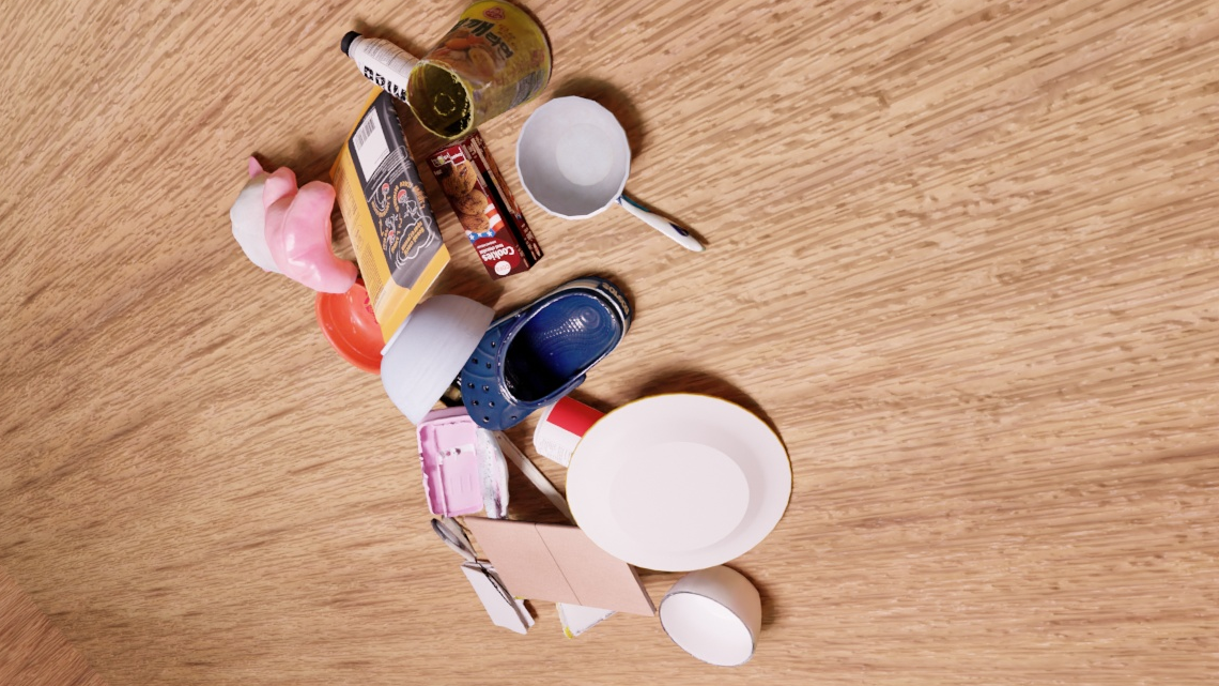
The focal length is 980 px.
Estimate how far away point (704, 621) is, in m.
1.09
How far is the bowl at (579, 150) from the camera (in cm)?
87.4
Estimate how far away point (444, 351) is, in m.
1.00
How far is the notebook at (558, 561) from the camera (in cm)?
115.1
